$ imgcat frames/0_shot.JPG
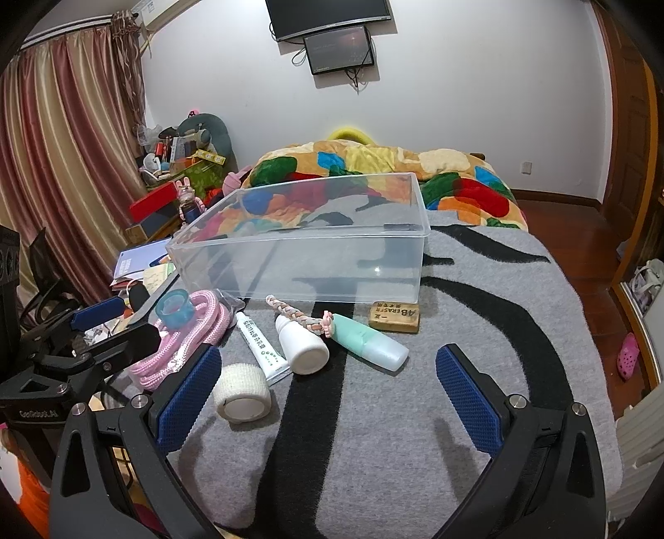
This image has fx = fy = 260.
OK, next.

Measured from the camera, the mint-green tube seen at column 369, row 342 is 175 millimetres away.
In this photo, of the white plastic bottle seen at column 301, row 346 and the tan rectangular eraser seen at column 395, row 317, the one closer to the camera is the white plastic bottle.
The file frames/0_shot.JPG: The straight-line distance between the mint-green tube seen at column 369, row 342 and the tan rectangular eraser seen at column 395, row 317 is 33 millimetres.
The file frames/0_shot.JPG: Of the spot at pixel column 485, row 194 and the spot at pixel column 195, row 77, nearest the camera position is the spot at pixel column 485, row 194.
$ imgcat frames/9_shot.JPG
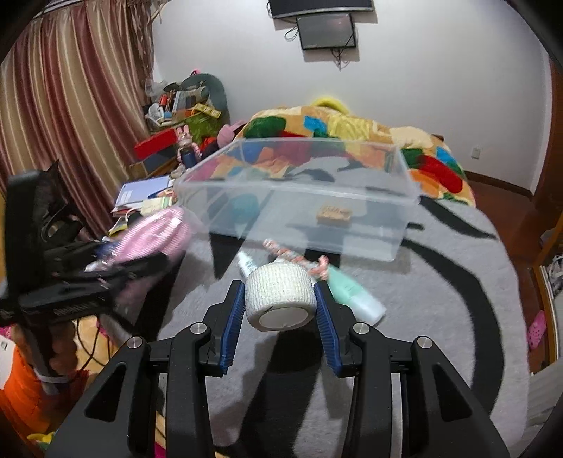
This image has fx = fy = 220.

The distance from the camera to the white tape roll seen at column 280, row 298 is 96 millimetres.
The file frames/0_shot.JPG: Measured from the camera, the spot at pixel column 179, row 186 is 1089 millimetres away.
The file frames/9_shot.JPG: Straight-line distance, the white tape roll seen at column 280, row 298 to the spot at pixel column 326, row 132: 810 millimetres.
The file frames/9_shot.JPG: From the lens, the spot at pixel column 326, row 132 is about 762 millimetres away.
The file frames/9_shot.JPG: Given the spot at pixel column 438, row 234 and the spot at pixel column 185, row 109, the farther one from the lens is the spot at pixel column 185, row 109.
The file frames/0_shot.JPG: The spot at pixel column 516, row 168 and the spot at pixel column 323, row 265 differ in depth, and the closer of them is the spot at pixel column 323, row 265.
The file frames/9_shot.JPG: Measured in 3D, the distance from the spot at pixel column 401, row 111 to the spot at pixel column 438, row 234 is 1592 millimetres.
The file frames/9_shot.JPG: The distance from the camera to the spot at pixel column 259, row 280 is 106 millimetres.
